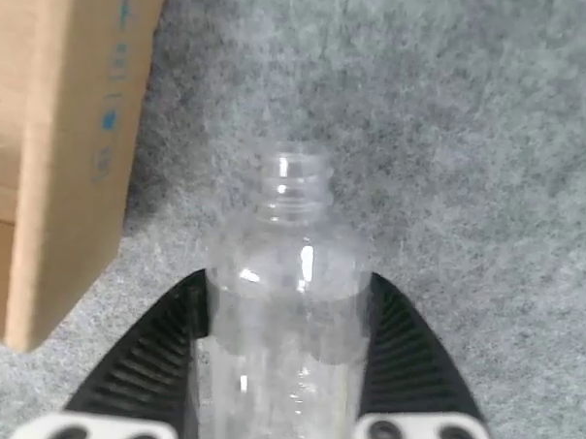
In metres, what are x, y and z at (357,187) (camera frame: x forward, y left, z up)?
(0.135, -0.020, 0.010)

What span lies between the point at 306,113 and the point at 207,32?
0.04 m

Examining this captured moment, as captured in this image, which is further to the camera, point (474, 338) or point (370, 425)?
point (474, 338)

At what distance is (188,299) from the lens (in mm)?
117

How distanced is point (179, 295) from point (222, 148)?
4.5 cm

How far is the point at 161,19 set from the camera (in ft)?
0.39

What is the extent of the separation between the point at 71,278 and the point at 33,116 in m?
0.04

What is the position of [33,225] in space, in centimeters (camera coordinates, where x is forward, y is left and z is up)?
(8.1, 4.8, -0.1)

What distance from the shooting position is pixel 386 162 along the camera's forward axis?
0.437 feet

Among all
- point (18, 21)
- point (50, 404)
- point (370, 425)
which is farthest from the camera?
point (50, 404)

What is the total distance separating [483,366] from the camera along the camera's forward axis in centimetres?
15.8

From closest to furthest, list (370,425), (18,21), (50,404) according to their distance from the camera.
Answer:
(370,425) → (18,21) → (50,404)

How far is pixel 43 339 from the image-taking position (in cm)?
9.5

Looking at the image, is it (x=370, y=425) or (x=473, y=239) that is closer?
(x=370, y=425)

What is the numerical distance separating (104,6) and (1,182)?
80 millimetres

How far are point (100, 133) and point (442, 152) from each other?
9.5 centimetres

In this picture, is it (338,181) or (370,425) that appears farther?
(338,181)

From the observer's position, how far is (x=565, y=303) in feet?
0.49

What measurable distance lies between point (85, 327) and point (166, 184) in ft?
0.20

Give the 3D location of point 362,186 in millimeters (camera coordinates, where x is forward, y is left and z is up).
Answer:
(135, -22, 10)

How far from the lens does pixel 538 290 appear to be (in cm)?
14.8

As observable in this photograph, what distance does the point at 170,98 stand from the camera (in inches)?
5.01

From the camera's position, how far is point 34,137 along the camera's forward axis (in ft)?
0.24
